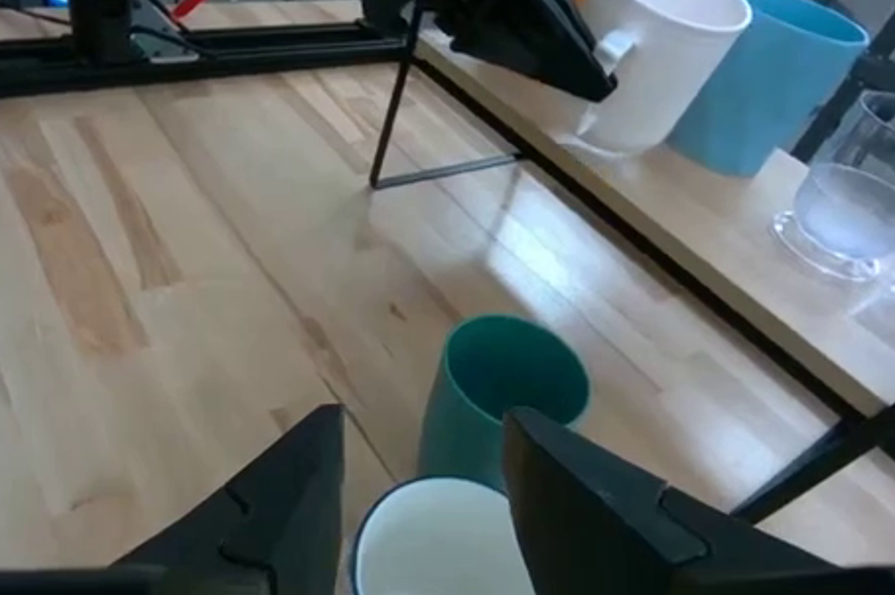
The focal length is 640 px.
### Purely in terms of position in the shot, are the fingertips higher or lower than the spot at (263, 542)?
higher

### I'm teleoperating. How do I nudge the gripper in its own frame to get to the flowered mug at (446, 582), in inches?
0.6 in right, 4.9 in down, 3.9 in forward

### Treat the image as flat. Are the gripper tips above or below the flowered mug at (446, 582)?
above

